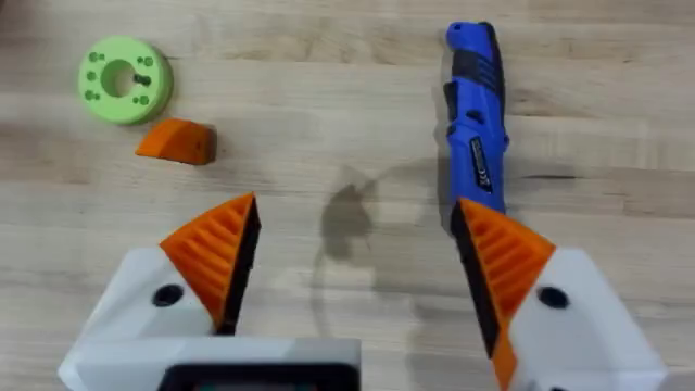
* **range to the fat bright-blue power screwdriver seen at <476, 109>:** 35.3 cm
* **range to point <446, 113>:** 39.3 cm
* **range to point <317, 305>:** 39.9 cm
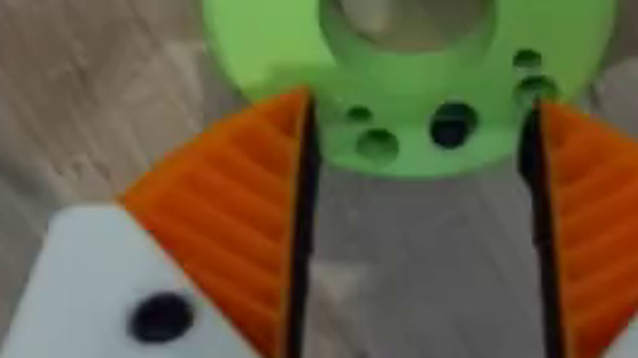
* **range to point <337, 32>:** 20.0 cm
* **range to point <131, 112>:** 23.0 cm
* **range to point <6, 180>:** 24.7 cm
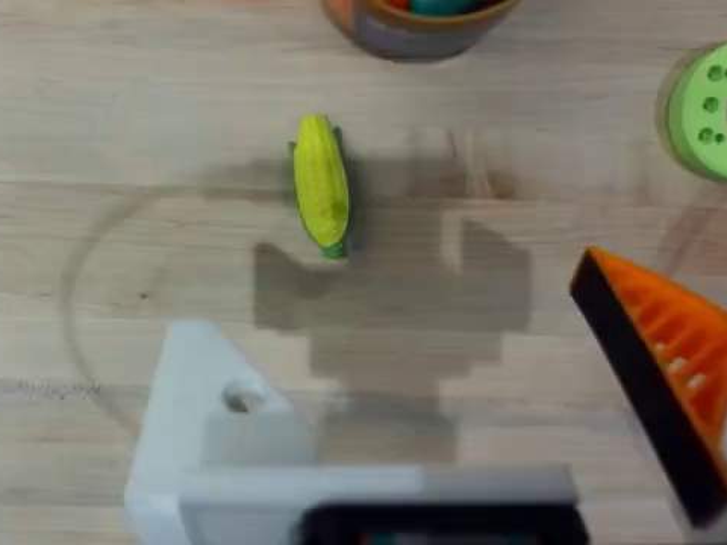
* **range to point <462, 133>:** 39.6 cm
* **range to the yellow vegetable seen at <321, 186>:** 33.3 cm
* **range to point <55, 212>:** 36.6 cm
